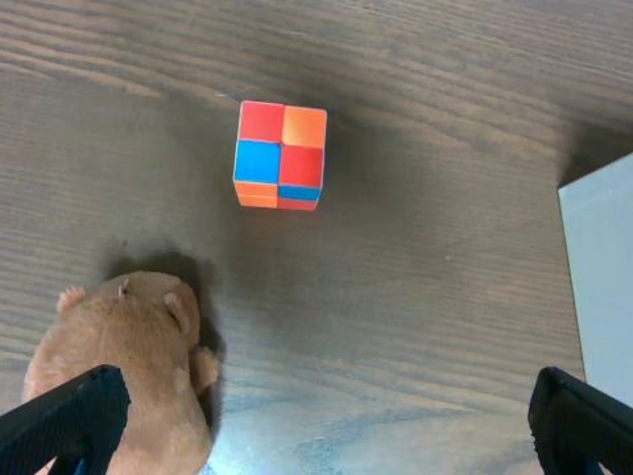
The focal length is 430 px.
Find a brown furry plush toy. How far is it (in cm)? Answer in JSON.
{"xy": [127, 327], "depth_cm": 19.1}
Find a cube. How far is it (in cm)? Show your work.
Location: (280, 156)
Edge pixels: (236, 152), (323, 160)
Size in pixels = sqrt((323 - 236)^2 + (160 - 152)^2) = 87 px
Actual size: about 4.9 cm
Distance from the camera = focal length * actual size / size in pixels = 430 * 4.9 / 87 = 24.2 cm
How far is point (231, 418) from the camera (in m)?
0.258
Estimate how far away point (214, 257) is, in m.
0.275
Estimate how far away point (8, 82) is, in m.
0.283
